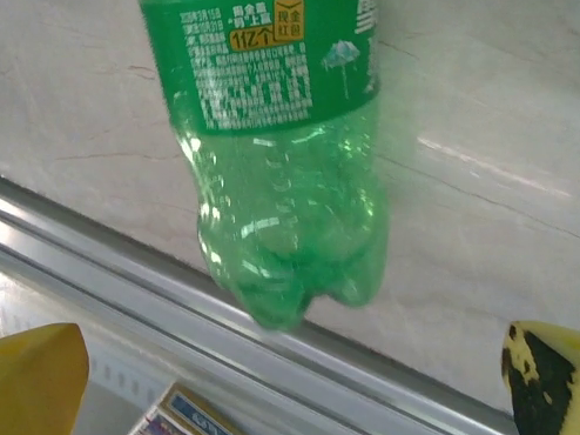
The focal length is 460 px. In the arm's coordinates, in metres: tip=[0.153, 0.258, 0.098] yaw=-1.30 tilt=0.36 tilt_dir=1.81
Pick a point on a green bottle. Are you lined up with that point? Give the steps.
Green bottle: at (268, 124)
Where the gripper would land: (347, 233)
Offset right in the image ~ -0.016 m
Offset up in the image ~ 0.036 m
Image right, in the arm's axes = (cos(yaw), sin(yaw)) = (cos(-1.30), sin(-1.30)) = (0.267, -0.964)
Image up, in the arm's axes = (-sin(yaw), cos(yaw)) = (0.964, 0.267)
Move = offset right * image right + offset up * image up = -0.016 * (0.267, -0.964) + 0.036 * (0.964, 0.267) = (0.030, 0.025) m
New position = tip + move = (0.153, 0.258) + (0.030, 0.025) = (0.183, 0.283) m
Distance to move = sqrt(0.030**2 + 0.025**2) = 0.039 m
Lined up (within 0.02 m)? 0.039 >= 0.02, so no
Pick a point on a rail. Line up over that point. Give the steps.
Rail: at (92, 253)
Where the gripper would land: (347, 233)
Offset right in the image ~ -0.153 m
Offset up in the image ~ -0.078 m
Image right, in the arm's axes = (cos(yaw), sin(yaw)) = (cos(-1.30), sin(-1.30)) = (0.267, -0.964)
Image up, in the arm's axes = (-sin(yaw), cos(yaw)) = (0.964, 0.267)
Move = offset right * image right + offset up * image up = -0.153 * (0.267, -0.964) + (-0.078) * (0.964, 0.267) = (-0.116, 0.127) m
New position = tip + move = (0.153, 0.258) + (-0.116, 0.127) = (0.037, 0.385) m
Distance to move = sqrt((-0.116)**2 + 0.127**2) = 0.172 m
Already lined up (within 0.02 m)? 0.172 >= 0.02, so no
